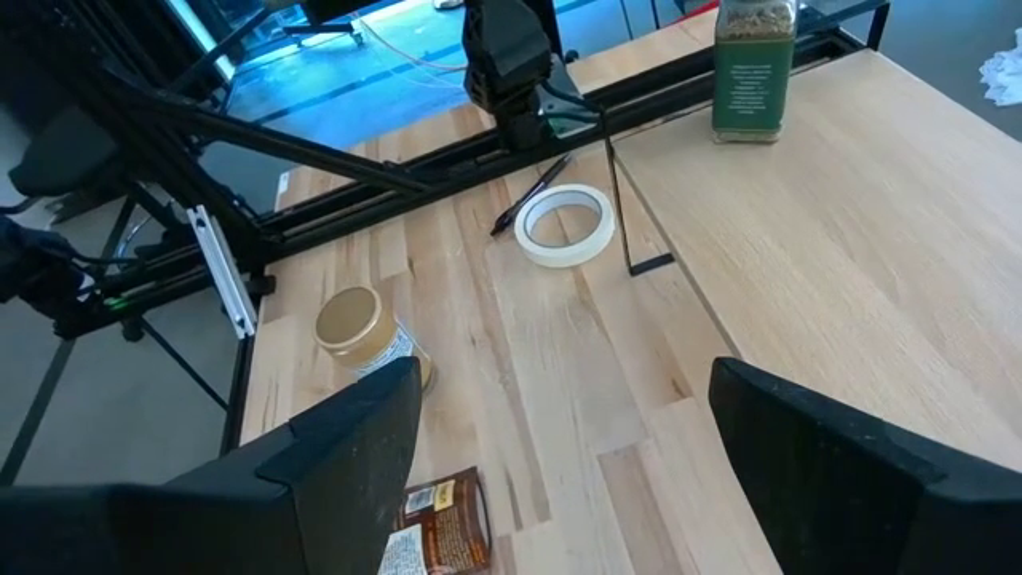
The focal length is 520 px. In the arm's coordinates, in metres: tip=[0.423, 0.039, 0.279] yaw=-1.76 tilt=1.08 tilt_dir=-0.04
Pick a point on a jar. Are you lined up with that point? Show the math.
Jar: at (754, 50)
Where the gripper would land if it went straight down: below the picture
Error right in the picture: about 0.106 m
Error up in the picture: about 0.233 m
Picture right, in the arm's axes = (cos(yaw), sin(yaw)) = (cos(-1.76), sin(-1.76)) = (-0.188, -0.982)
Picture up, in the arm's axes = (-sin(yaw), cos(yaw)) = (0.982, -0.188)
Move = error right * picture right + error up * picture up = 0.106 * (-0.188, -0.982) + 0.233 * (0.982, -0.188) = (0.209, -0.148) m
Target = tip + move = (0.423, 0.039) + (0.209, -0.148) = (0.632, -0.109) m
Distance to move = sqrt(0.209^2 + (-0.148)^2) = 0.256 m
Lined up (within 0.02 m)? 0.256 >= 0.02, so no
